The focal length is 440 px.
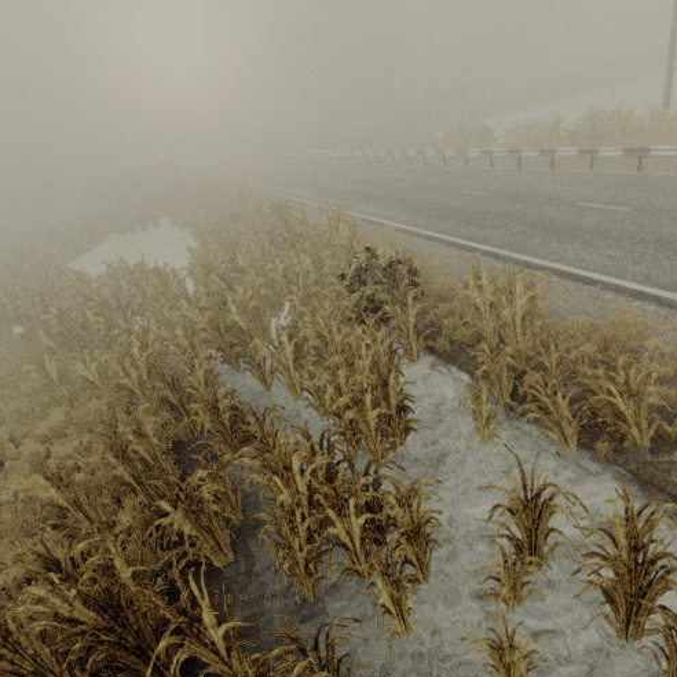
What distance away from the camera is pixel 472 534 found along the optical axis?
5.52m

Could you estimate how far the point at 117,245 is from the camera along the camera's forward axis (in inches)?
1355

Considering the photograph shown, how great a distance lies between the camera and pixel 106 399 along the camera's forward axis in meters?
10.3

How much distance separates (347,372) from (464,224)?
390 inches

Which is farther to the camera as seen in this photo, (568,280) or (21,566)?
(568,280)

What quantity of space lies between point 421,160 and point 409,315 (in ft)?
79.3

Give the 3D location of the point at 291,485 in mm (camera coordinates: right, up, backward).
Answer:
(-556, -1792, -5376)

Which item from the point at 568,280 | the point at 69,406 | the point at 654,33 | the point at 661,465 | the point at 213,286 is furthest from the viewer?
the point at 654,33

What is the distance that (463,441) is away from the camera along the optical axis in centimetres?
698

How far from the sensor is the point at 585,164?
18.1m

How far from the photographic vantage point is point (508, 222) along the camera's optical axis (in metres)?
13.7

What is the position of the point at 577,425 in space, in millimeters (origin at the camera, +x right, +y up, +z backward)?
(3345, -1222, -5853)

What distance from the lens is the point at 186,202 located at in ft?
111

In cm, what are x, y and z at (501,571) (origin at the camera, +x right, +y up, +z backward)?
(165, -235, -423)

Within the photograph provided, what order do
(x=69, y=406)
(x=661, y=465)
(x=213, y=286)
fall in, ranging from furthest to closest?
(x=213, y=286) → (x=69, y=406) → (x=661, y=465)

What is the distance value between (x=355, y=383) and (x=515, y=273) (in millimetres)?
6527

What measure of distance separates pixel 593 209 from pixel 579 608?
11634mm

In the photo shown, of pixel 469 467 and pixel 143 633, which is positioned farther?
pixel 469 467

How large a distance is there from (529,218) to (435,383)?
794 cm

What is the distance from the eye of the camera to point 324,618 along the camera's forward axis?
5.12 meters

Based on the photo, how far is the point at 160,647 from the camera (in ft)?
11.6

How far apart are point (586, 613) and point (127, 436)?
21.4 ft

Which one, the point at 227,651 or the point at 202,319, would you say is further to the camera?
the point at 202,319
